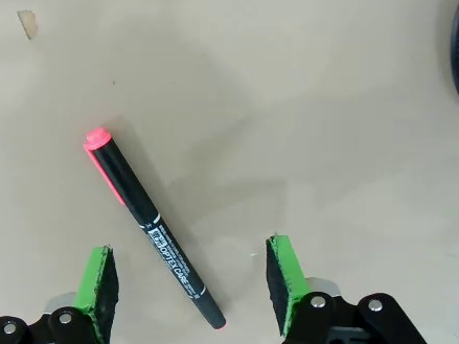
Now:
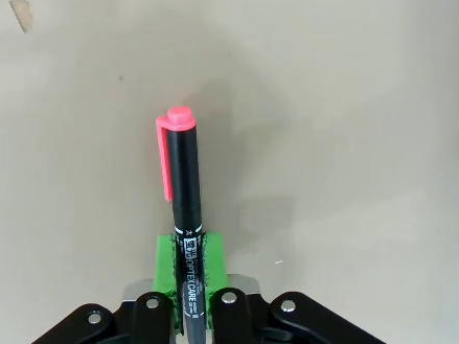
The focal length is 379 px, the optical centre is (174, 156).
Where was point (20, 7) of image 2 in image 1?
[26, 18]
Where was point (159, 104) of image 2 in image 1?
[143, 103]
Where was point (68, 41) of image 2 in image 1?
[66, 47]
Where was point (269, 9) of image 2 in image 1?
[239, 23]
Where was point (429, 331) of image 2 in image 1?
hidden
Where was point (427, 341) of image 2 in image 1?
hidden
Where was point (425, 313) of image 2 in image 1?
hidden
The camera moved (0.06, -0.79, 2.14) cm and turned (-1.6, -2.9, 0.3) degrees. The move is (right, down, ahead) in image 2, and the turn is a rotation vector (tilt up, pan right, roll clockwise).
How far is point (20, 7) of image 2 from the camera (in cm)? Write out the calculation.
In image 1: (26, 18)
Lens distortion: too large to triangulate
Depth by eye ≈ 12.1 cm
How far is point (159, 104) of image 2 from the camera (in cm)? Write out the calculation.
In image 1: (143, 103)
Lens distortion: small
Corrected for the turn = (143, 103) rotated by (1.6, 2.9, -0.3) degrees = (162, 92)
Shift in y = 92 - 104 = -12 px
Pixels from centre = 92 - 156 = -64 px
Depth = (focal length · move down - pixels from centre · move ahead) / shift = (379 · (-0.79) - (-64) · 2.14) / (-12) = (-299.41 - (-136.96)) / (-12) = -162.45 / (-12) = 13.5 cm
